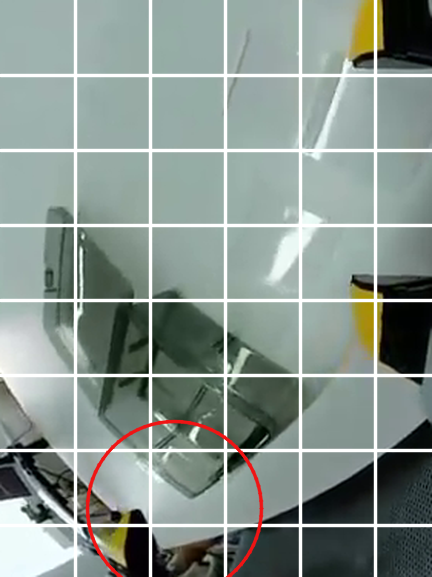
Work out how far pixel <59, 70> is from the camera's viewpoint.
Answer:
Looks like 23 cm.
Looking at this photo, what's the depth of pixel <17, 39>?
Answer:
About 26 cm.
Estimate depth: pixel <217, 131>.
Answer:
Maybe 16 cm.
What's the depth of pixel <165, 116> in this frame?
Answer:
18 cm from the camera.
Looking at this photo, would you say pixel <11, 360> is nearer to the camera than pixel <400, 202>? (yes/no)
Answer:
No
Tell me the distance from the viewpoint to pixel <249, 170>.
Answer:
16 cm, roughly.
